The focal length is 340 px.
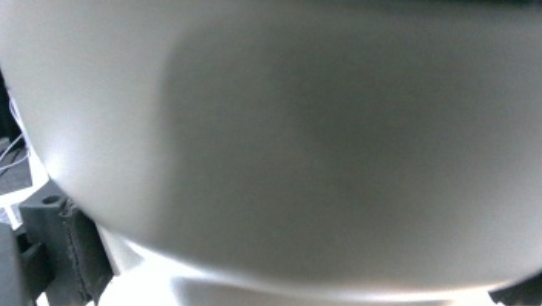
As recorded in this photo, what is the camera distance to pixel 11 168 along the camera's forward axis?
1685mm

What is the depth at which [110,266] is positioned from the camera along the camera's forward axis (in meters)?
0.084

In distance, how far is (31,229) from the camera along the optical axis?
0.243 ft

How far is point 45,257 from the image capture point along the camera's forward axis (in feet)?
0.246

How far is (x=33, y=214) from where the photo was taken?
7.3 cm

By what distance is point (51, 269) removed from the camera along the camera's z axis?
76 mm

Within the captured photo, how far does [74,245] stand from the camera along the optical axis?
2.95 inches
